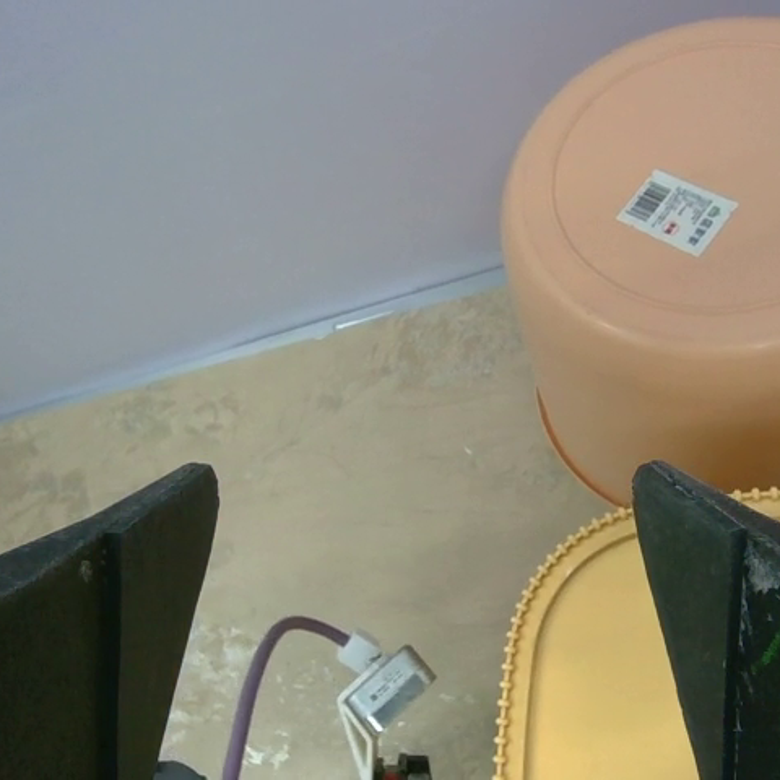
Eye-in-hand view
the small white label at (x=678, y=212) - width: 0.040 m
